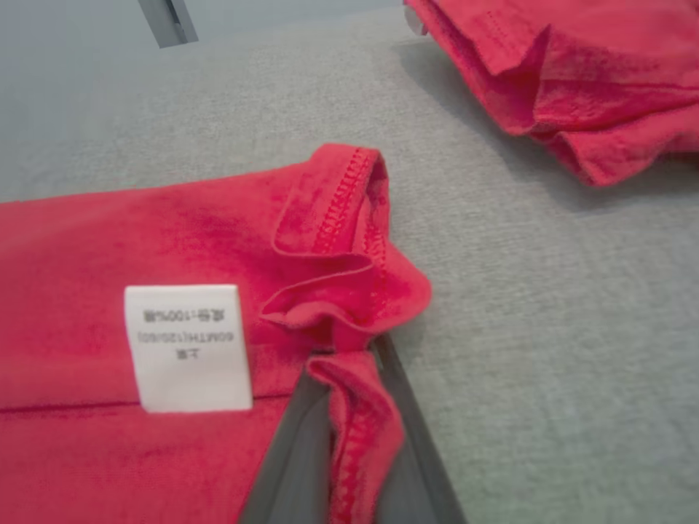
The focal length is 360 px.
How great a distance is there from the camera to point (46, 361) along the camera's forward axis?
0.090 meters

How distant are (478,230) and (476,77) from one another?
0.229 ft

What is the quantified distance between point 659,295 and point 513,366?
49 millimetres

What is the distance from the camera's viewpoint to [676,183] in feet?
0.417

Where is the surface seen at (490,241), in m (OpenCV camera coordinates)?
(0.045, -0.006, 0.117)

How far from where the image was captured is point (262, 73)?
0.218 metres

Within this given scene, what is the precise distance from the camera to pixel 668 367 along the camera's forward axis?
88mm

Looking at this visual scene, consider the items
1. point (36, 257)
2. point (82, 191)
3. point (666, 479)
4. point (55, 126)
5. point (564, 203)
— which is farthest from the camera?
point (55, 126)

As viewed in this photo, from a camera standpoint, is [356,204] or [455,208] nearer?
[356,204]

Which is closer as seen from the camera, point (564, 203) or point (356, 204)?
point (356, 204)

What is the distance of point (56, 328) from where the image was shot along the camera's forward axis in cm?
9.5

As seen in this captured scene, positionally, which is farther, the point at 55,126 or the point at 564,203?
the point at 55,126

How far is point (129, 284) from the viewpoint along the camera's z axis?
101mm

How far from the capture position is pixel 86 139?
0.608ft

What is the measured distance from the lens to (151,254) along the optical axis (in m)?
0.105

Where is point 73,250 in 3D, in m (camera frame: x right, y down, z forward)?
(-0.083, -0.003, 0.105)

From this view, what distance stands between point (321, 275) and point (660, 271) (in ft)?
0.327

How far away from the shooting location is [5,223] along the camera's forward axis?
0.432 ft

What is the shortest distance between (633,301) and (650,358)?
17 millimetres

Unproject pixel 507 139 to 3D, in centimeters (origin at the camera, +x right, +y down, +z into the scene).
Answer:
(6.3, -5.0, 15.0)

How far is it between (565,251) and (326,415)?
0.091 m

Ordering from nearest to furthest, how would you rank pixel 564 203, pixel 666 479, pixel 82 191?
pixel 666 479 → pixel 564 203 → pixel 82 191

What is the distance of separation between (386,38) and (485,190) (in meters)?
0.157
